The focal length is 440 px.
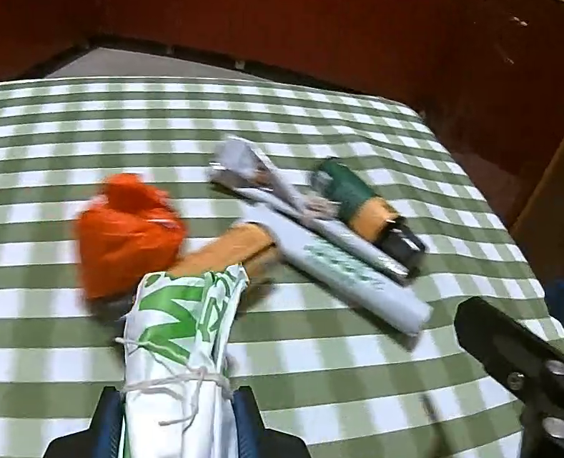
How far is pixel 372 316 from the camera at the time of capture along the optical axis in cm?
18.6

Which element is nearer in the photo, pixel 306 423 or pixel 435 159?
pixel 306 423

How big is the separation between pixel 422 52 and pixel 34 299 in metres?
1.719

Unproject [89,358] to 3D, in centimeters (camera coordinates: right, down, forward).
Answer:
(-6.7, 4.5, 14.0)

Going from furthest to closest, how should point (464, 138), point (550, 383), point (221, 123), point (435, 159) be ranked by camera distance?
point (464, 138)
point (435, 159)
point (221, 123)
point (550, 383)

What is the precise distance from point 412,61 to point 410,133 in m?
1.451

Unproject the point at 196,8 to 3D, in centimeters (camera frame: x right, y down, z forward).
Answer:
(-30.0, -91.8, 164.1)

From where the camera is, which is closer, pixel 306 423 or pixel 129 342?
pixel 129 342

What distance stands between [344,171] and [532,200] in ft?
1.894

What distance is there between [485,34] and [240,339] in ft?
4.074

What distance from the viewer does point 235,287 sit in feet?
0.428

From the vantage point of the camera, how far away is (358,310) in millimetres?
187

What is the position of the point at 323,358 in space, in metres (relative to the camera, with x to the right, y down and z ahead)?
(0.017, 0.049, 0.164)

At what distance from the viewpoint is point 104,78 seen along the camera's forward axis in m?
0.308

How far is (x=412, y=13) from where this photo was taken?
4.837 ft

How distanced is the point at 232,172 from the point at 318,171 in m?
0.044

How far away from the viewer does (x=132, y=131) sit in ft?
0.841

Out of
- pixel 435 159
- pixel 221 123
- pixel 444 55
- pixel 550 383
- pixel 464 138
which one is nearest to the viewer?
pixel 550 383

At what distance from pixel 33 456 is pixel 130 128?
7.98 inches

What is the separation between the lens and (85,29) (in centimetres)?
167.4

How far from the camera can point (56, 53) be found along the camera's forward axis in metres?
1.539

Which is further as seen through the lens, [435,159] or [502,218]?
[502,218]

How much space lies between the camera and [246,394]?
0.104 meters
